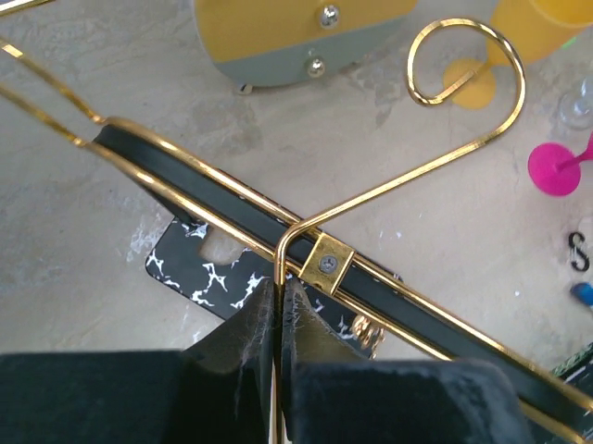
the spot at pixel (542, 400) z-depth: 14.6 centimeters.
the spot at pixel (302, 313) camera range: 10.3 centimeters.
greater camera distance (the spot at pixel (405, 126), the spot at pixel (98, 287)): The spot at pixel (405, 126).
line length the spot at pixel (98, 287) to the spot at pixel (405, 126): 41.5 centimeters.
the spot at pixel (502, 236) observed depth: 45.3 centimeters.
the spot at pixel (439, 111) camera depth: 47.4 centimeters.
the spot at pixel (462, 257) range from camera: 44.3 centimeters.
